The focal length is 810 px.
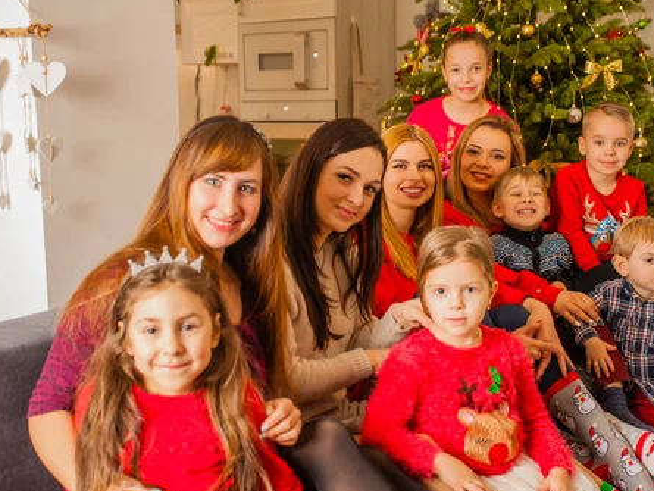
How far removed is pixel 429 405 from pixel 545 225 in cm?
162

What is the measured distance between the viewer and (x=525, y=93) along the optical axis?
11.6 ft

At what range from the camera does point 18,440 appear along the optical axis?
153cm

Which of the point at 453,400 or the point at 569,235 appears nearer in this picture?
the point at 453,400

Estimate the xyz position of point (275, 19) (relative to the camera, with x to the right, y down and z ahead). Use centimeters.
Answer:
(-32, -139, 504)

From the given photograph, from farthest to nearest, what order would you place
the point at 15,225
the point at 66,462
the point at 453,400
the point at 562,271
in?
1. the point at 562,271
2. the point at 15,225
3. the point at 453,400
4. the point at 66,462

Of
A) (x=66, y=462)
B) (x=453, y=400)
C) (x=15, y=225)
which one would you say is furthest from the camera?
(x=15, y=225)

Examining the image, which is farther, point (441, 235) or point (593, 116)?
point (593, 116)

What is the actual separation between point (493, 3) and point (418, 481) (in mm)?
2548

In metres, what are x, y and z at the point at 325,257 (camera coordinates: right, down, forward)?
(0.00, 0.03, 1.94)

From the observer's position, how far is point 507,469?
5.30 ft

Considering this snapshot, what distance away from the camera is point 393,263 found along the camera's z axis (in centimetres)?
223

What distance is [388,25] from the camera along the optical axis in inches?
205

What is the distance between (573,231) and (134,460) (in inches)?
78.8

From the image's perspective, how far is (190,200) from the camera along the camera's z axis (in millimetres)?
1508

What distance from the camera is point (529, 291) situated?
8.25 feet

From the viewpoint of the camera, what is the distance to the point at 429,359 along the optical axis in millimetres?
1658

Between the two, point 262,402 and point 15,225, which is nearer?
point 262,402

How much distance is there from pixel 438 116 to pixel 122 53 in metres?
1.31

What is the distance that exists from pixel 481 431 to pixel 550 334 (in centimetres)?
68

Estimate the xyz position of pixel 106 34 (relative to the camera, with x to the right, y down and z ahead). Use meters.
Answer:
(-0.64, -0.61, 2.39)

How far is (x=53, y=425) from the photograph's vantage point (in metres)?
1.36

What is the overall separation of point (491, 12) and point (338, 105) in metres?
1.56
